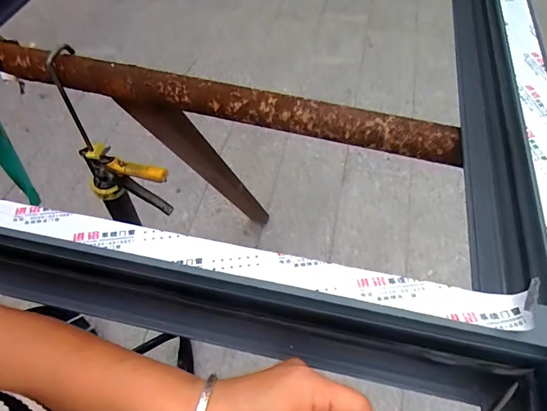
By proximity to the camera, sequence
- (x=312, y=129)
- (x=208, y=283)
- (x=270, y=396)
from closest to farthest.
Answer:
(x=270, y=396), (x=208, y=283), (x=312, y=129)

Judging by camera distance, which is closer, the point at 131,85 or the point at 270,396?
the point at 270,396

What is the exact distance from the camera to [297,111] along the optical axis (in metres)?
0.53

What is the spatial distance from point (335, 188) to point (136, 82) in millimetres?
1347

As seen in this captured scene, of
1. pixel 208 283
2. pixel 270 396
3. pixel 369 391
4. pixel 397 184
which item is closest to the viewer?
pixel 270 396

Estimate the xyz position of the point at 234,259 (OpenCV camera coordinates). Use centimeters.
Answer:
(-2.8, 3.9, 29.6)

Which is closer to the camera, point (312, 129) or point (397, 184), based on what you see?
point (312, 129)

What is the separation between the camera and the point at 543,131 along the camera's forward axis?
1.258 ft

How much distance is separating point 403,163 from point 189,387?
5.461ft

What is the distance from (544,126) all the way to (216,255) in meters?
0.32

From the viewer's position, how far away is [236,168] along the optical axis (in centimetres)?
178.8

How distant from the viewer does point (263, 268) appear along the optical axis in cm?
29.7

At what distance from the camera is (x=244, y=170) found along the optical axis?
1.79 metres

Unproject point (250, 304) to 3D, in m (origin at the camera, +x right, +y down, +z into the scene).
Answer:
(-0.018, 0.074, 0.303)

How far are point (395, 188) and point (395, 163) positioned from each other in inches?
5.64

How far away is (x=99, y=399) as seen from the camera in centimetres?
28.5

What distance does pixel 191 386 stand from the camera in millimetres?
282

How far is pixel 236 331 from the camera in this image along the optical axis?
329 millimetres

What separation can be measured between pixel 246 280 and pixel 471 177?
29.1cm

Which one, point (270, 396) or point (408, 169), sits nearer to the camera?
point (270, 396)

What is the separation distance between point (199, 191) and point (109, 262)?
1.54 meters

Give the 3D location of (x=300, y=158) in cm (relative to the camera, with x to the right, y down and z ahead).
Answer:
(11.3, -20.2, 179.1)

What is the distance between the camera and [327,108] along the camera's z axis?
53.3 centimetres
